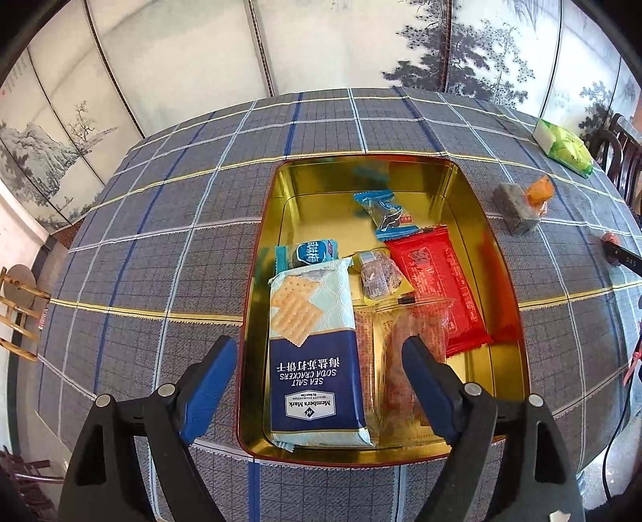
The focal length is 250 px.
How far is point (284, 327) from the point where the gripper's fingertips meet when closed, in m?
0.031

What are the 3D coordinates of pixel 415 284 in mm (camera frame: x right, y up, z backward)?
(73, -9, -178)

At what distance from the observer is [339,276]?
16.1 centimetres

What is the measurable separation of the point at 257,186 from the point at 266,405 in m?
0.236

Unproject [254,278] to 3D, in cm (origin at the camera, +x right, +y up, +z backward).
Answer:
(-4.3, -0.3, -15.9)

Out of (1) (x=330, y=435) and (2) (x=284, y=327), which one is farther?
(2) (x=284, y=327)

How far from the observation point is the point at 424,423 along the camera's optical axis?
0.403ft

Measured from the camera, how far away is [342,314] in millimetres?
148

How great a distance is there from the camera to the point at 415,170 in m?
0.216

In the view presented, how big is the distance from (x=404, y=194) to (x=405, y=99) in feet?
1.000

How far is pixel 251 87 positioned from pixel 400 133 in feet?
1.663

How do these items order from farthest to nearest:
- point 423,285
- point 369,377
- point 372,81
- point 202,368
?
point 372,81 → point 423,285 → point 369,377 → point 202,368

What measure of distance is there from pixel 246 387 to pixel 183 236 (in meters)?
0.204

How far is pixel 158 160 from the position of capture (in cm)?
37.7

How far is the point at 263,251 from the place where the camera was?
0.176 m

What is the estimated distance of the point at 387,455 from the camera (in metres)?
0.113

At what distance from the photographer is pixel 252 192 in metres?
0.273

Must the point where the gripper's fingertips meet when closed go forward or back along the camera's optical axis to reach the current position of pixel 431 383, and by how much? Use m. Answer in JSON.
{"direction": "back", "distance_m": 0.052}

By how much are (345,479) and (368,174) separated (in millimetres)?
262

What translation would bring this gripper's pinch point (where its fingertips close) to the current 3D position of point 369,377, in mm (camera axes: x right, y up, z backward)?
(32, -32, -17)

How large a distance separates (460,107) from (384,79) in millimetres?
261

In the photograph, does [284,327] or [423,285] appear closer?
[284,327]

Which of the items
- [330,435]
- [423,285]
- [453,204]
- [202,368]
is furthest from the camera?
[453,204]

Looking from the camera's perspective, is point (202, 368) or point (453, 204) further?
point (453, 204)

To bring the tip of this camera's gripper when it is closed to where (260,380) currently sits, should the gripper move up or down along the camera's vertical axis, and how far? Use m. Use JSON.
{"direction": "down", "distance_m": 0.035}

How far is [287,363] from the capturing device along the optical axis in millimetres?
141

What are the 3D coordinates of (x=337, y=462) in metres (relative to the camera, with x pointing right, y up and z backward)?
(0.009, -0.097, -0.099)
